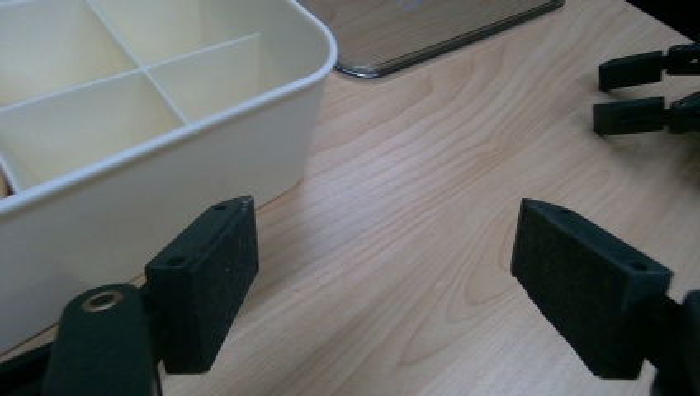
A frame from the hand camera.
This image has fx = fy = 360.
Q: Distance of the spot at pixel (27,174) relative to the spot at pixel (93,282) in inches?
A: 2.0 inches
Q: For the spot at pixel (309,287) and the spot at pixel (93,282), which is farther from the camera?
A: the spot at pixel (309,287)
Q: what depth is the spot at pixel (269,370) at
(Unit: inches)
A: 5.7 inches
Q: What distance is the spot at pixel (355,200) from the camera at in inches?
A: 7.7 inches
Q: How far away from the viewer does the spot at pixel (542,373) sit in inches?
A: 6.4 inches
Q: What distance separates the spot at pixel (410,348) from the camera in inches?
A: 6.2 inches
